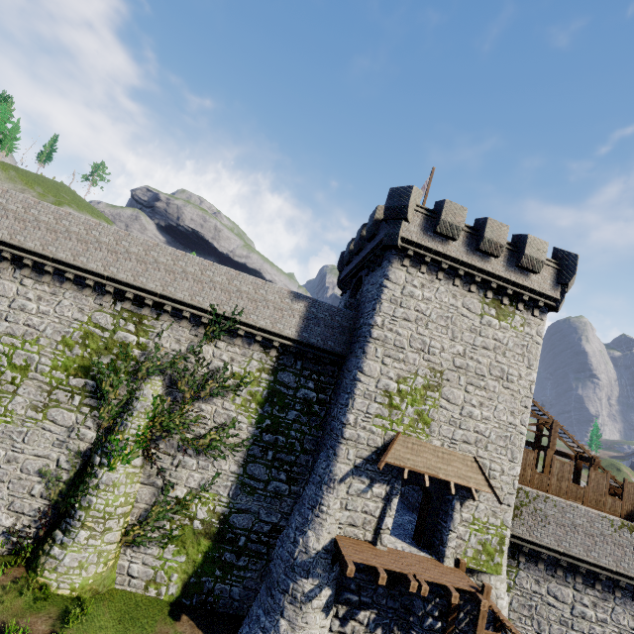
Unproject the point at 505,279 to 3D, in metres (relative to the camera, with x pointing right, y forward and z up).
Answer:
(10.19, 17.11, 2.01)

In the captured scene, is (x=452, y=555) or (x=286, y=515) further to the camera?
(x=286, y=515)

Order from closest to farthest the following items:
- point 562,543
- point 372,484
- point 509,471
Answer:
1. point 372,484
2. point 509,471
3. point 562,543

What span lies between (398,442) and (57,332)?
1767cm

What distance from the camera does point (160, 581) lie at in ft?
50.0

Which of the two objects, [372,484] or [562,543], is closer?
[372,484]

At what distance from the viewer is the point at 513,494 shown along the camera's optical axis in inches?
631

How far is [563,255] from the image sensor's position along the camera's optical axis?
18.0m

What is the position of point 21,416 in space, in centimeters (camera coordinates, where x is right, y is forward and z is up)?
(-1412, 1513, -475)

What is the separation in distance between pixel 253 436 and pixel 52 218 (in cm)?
1522

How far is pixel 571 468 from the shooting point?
18719mm

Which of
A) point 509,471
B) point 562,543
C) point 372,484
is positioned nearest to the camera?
point 372,484

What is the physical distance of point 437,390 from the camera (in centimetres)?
1602

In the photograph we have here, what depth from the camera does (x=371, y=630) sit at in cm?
1400

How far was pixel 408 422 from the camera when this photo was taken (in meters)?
15.5

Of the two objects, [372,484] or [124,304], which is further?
[124,304]

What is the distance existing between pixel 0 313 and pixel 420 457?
21.5 m

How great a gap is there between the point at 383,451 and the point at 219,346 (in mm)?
9942

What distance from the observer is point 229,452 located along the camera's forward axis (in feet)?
54.4

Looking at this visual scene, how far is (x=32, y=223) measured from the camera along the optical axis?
15930 mm

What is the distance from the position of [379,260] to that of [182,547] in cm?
1779

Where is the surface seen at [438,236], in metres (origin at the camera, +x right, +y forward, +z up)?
(6.39, 16.70, 4.25)

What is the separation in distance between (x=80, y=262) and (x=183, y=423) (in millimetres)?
9747
